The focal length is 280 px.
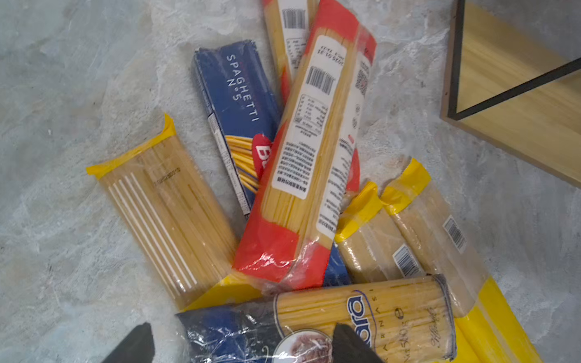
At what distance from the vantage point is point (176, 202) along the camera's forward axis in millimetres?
235

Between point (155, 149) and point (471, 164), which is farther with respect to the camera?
point (471, 164)

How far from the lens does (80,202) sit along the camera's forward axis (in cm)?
22.1

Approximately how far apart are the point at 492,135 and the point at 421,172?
0.152 meters

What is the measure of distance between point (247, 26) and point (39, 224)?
290 mm

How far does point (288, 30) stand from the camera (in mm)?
312

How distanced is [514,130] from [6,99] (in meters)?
0.639

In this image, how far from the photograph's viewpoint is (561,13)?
0.616 meters

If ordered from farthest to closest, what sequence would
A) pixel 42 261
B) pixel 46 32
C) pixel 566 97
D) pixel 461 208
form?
pixel 566 97, pixel 461 208, pixel 46 32, pixel 42 261

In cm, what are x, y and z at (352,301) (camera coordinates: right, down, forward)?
(5.2, 10.1, 26.5)

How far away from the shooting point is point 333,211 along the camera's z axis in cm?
27.6

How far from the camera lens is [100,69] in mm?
244

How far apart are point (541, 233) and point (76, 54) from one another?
0.637 metres

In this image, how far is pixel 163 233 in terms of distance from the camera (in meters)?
0.226

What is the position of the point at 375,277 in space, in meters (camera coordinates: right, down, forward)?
(0.085, 0.094, 0.312)

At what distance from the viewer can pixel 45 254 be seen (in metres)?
0.205

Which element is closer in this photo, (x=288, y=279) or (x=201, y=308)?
(x=201, y=308)

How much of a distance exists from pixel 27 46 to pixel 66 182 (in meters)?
0.129

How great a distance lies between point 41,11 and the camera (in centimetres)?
22.9

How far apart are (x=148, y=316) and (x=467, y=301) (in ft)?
1.148

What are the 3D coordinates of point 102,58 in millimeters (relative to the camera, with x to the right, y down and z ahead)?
(-188, -116, 246)

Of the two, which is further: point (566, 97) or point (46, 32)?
point (566, 97)

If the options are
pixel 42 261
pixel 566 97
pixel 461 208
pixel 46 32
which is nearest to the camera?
pixel 42 261
